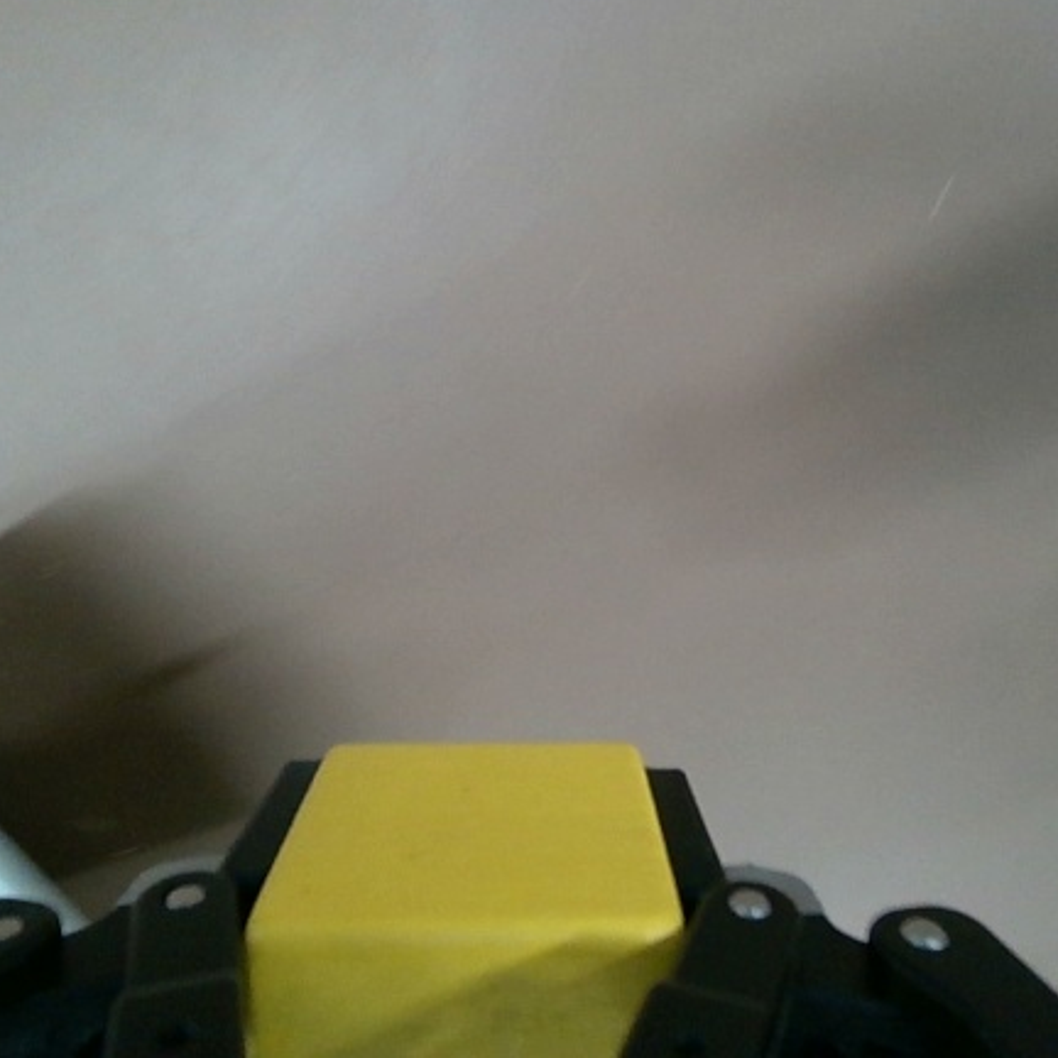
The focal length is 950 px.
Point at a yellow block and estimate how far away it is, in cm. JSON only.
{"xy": [468, 900], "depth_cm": 10.8}
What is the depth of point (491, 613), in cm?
41.3
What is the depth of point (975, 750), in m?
0.42
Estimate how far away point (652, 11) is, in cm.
31.9
